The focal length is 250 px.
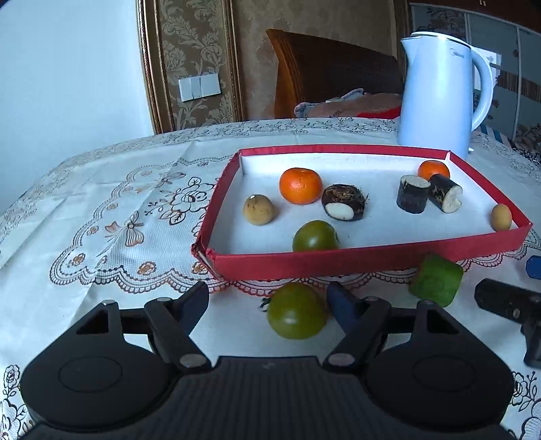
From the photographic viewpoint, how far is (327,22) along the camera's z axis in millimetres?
1209

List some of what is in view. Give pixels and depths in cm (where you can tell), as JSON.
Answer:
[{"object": "wooden chair", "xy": [331, 71], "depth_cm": 124.5}, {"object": "white kettle", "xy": [440, 94], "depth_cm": 30.7}, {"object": "green tomato", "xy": [314, 236], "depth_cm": 17.3}, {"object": "red tray", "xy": [355, 262], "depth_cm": 16.4}, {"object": "lace tablecloth", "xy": [118, 230]}]

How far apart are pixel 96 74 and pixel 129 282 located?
85.8cm

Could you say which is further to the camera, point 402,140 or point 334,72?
point 334,72

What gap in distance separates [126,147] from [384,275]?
63.6 centimetres

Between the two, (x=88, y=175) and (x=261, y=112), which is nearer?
(x=88, y=175)

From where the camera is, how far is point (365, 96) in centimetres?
130.4

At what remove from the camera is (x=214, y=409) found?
0.140ft

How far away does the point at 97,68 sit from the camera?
60.1 centimetres

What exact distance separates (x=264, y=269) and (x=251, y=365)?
0.364 feet

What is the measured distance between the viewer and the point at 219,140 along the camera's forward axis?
468 millimetres

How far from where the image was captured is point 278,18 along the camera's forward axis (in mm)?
984

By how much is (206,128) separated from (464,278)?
595mm

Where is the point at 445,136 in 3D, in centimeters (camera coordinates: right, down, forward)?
(30.7, -15.3, 33.5)

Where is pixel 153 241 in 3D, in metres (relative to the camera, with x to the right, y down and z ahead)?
(-0.110, 0.015, 0.229)

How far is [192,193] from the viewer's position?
303 mm

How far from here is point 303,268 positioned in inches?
6.59

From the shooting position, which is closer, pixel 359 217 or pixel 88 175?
pixel 359 217
